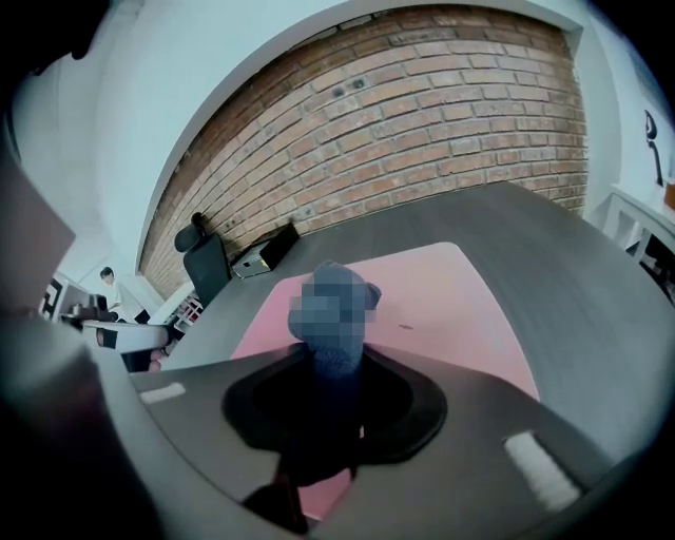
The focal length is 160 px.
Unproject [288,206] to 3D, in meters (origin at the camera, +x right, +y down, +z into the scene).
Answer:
(-0.217, -0.257, 0.649)

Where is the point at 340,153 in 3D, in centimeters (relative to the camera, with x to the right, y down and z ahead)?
(0.5, -39.2, 49.0)

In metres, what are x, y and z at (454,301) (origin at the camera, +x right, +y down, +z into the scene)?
(0.157, 0.048, 0.187)

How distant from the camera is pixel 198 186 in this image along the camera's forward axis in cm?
66.0

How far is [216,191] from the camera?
664 millimetres

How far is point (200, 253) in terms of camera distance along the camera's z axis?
31.25 inches

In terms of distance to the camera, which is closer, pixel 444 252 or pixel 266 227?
pixel 444 252

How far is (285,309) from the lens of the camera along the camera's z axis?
32.6 cm

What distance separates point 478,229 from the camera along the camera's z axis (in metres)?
0.273

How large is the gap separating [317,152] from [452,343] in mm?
640

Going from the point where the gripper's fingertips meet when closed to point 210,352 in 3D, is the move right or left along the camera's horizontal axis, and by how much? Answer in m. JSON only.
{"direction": "left", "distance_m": 0.307}

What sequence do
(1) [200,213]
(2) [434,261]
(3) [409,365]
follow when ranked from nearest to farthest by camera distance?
(3) [409,365]
(2) [434,261]
(1) [200,213]

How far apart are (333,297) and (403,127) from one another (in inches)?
23.21

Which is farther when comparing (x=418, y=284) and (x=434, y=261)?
(x=434, y=261)

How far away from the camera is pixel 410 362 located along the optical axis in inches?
2.67

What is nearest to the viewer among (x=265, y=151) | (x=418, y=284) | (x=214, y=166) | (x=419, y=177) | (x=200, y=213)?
(x=418, y=284)

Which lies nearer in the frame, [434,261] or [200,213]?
[434,261]

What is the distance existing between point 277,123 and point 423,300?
2.331 ft

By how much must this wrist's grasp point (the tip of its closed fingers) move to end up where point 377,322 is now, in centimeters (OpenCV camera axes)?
(6.2, 2.8, 11.0)

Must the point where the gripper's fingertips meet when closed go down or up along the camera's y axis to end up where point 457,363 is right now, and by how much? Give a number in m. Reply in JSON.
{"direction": "down", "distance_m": 0.050}

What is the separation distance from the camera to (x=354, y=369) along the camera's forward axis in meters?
0.081

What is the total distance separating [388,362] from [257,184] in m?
0.775

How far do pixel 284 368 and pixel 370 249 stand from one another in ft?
1.150

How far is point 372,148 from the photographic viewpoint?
459mm

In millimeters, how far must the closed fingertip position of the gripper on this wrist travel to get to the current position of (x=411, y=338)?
126

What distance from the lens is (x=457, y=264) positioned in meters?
0.232

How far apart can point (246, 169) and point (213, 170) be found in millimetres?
220
